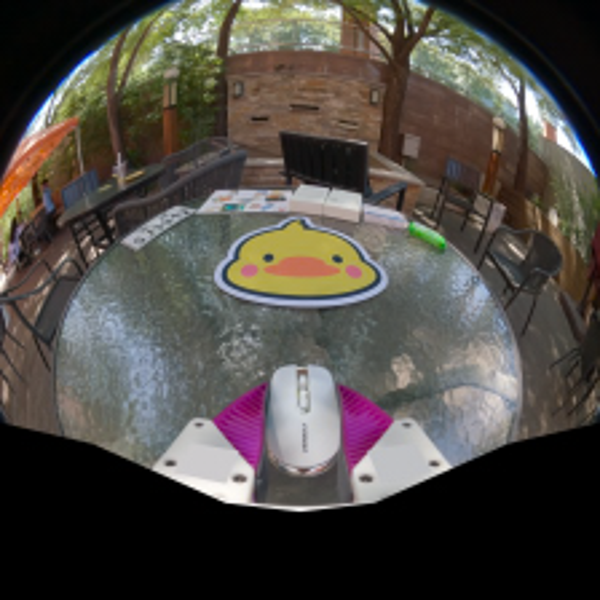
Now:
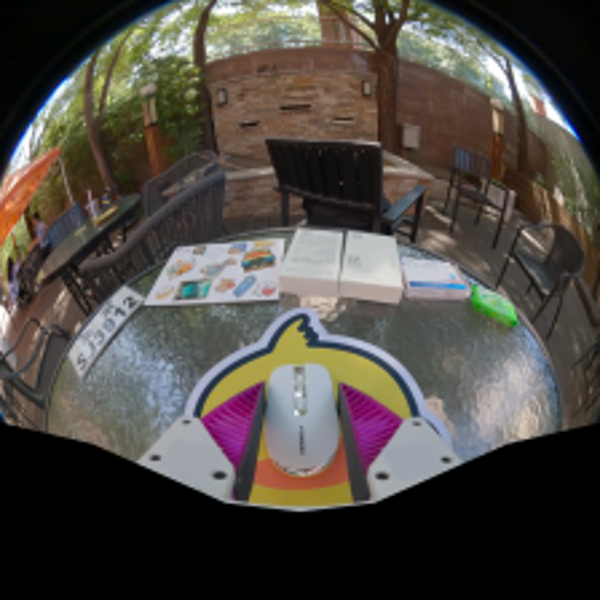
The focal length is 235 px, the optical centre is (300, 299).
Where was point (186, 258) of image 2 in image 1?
[225, 194]
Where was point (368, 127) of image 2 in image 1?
[371, 133]
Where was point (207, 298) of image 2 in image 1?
[243, 210]
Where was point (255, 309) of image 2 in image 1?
[274, 215]
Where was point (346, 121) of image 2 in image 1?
[351, 126]
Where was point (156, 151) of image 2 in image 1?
[171, 132]
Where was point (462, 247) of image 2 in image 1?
hidden
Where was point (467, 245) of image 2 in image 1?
hidden
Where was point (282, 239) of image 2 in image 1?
[290, 190]
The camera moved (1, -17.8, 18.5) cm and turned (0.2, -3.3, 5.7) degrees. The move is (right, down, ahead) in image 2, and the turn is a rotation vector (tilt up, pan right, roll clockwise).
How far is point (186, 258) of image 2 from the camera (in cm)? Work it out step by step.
Same point in image 1: (225, 194)
Lens distortion: too large to triangulate
Depth by eye ~ 37.2 cm
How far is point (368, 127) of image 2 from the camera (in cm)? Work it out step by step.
Same point in image 1: (371, 133)
Lens distortion: too large to triangulate
Depth by eye ~ 289.2 cm
